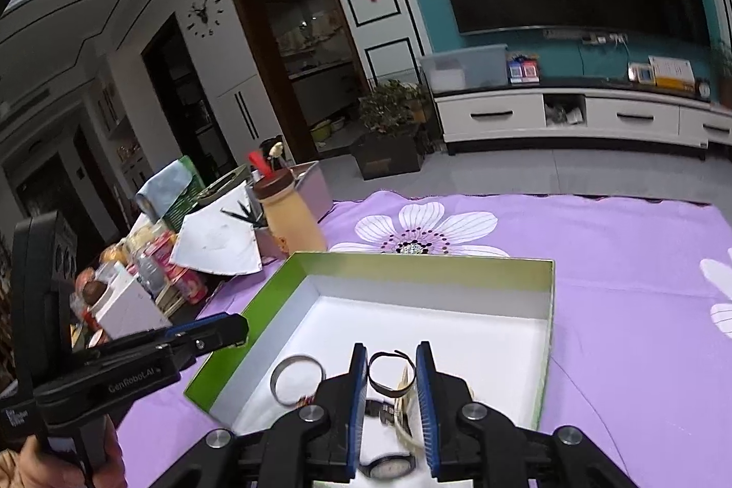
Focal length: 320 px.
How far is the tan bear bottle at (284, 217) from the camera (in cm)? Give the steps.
Real size ≈ 6.4 cm
Endpoints: (268, 226), (307, 205)
Size in the image = √((307 - 268)² + (226 - 205)²) = 44 px
Depth = focal length · real size / size in the image = 320 · 6.4 / 44 = 46.5 cm
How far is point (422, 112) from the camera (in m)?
1.78
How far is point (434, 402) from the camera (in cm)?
8.2
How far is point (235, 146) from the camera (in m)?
2.73
